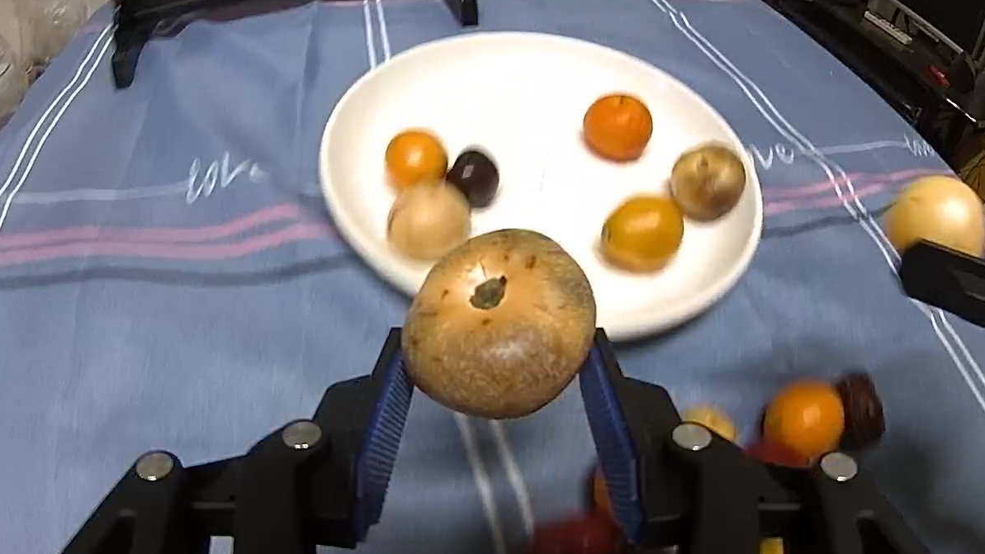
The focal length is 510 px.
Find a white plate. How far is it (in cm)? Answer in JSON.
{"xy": [505, 94], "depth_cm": 35.2}
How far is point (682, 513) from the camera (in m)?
0.062
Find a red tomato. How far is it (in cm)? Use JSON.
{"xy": [570, 548], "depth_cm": 14.2}
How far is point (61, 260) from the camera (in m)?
0.216
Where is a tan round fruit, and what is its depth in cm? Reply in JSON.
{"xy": [501, 318], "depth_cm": 10.2}
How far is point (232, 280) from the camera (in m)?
0.232
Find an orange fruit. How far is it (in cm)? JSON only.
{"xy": [616, 127], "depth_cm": 30.2}
